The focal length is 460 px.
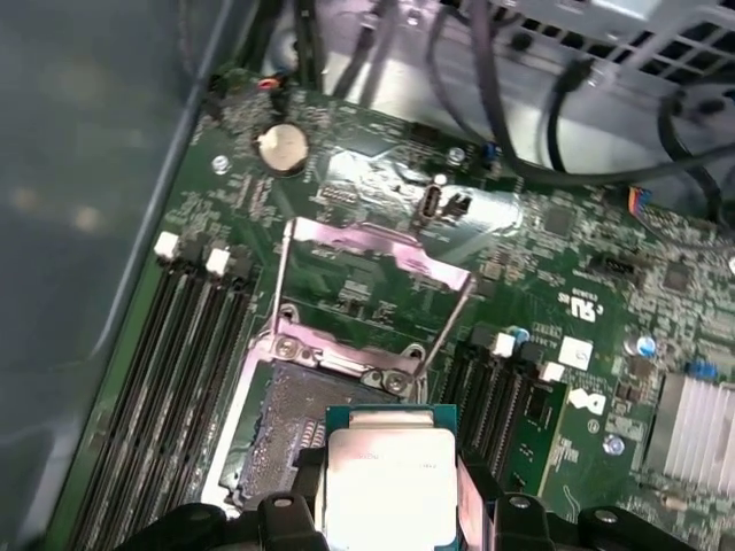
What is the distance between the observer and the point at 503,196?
0.654 ft

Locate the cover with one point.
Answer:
(384, 249)

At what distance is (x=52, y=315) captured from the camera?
0.143 meters

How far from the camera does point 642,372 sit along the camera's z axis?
0.192m

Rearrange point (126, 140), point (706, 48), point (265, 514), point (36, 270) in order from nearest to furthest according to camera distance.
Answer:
point (265, 514) < point (36, 270) < point (126, 140) < point (706, 48)

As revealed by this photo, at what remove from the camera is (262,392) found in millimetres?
186

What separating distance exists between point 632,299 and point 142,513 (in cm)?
22.3

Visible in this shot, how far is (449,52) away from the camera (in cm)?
21.8

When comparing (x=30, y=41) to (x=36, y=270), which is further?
(x=36, y=270)

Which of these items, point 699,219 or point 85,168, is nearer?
point 85,168

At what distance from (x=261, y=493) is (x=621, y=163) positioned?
0.220m

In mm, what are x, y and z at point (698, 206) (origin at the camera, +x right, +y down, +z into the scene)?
(160, -36, 216)

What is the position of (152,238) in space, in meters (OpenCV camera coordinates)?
(-0.089, -0.018, 0.189)

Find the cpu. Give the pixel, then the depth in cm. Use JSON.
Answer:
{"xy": [389, 476], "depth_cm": 14.9}

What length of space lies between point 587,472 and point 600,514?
0.332 ft

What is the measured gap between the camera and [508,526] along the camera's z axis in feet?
0.312

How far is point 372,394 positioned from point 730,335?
16.1cm

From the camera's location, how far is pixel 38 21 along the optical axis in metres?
0.105

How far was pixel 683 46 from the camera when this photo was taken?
19.2cm
